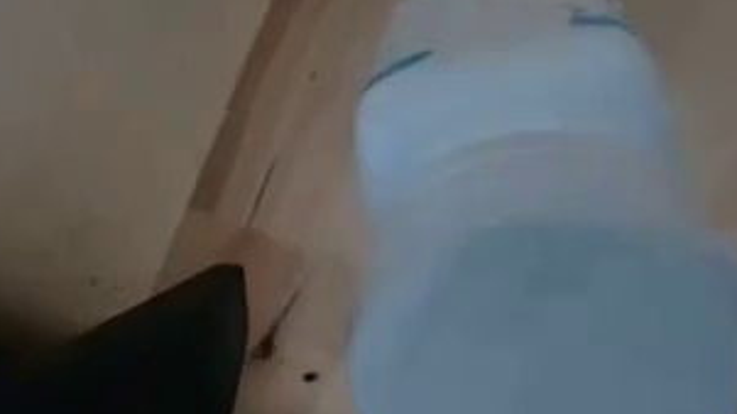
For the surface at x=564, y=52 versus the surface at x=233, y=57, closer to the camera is the surface at x=564, y=52.
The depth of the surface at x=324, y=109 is 16 cm.
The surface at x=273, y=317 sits 19 cm from the camera.
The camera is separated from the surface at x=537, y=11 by 9 cm.
